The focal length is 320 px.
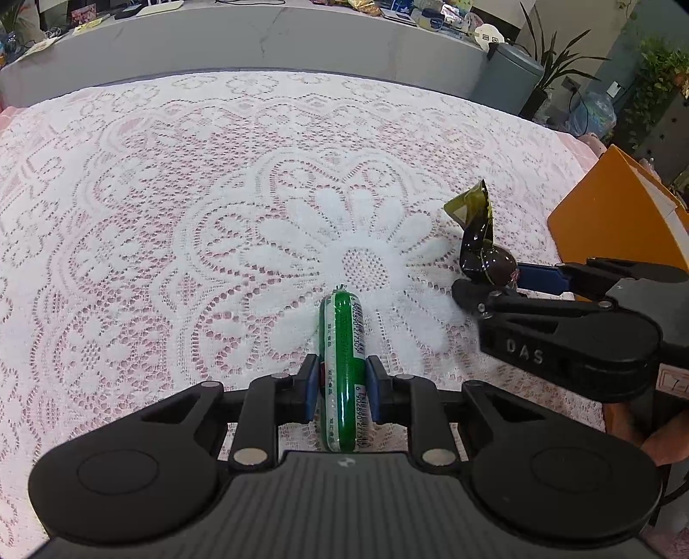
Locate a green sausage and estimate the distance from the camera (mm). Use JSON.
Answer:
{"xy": [343, 344], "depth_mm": 143}

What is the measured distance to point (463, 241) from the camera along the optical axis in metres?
0.181

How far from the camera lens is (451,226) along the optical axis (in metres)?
0.241

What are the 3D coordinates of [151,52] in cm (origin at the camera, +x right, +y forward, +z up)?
(-80.5, 87.1, 97.2)

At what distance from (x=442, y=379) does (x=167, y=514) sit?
0.538ft

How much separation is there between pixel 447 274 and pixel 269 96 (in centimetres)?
25.4

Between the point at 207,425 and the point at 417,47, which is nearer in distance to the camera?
the point at 207,425

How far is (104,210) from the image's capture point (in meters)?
0.181

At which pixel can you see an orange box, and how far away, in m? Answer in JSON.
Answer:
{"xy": [612, 215], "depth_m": 0.196}

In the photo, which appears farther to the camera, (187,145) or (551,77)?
(551,77)

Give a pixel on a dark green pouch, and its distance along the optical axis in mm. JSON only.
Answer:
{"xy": [478, 237], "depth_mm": 175}

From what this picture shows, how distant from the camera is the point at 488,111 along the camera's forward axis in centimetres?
39.4

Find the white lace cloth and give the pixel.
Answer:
(172, 215)

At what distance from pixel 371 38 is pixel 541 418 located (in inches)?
56.83

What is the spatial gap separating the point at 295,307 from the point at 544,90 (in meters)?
2.033

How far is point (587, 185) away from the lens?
22.2 centimetres

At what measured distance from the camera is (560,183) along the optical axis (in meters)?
0.341

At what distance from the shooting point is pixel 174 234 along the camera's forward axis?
0.607 ft

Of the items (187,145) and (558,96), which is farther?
(558,96)

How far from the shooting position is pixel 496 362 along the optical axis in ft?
0.620

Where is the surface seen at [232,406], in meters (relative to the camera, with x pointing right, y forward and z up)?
(-0.036, 0.092, -0.038)
